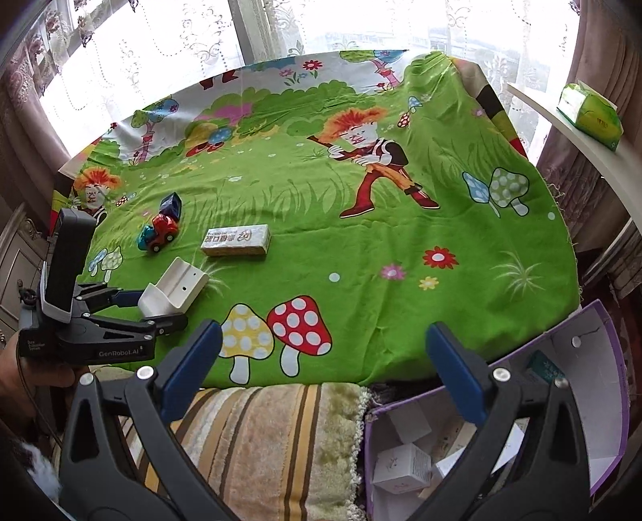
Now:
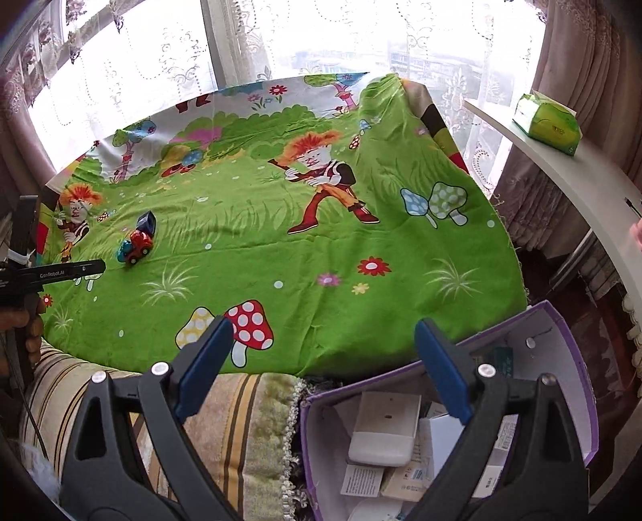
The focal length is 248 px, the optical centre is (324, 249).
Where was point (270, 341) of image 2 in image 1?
[327, 345]
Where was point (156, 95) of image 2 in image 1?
[178, 72]
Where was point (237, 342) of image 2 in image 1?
[287, 346]
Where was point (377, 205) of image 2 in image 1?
[435, 189]
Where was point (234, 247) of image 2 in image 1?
[277, 232]
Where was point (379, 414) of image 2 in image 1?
[437, 419]
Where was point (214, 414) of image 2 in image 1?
[270, 441]
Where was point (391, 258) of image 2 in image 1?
[456, 249]
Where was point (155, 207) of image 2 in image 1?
[181, 188]
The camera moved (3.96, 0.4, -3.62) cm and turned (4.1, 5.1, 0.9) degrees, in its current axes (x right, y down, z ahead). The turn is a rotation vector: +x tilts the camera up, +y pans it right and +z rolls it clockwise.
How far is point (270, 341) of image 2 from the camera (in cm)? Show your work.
In image 1: (327, 345)
Lens distortion: too large to triangulate
Estimated depth ≈ 22.4 cm
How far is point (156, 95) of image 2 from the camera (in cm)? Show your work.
In image 1: (178, 72)
Lens distortion: too large to triangulate
Estimated depth ≈ 47.3 cm
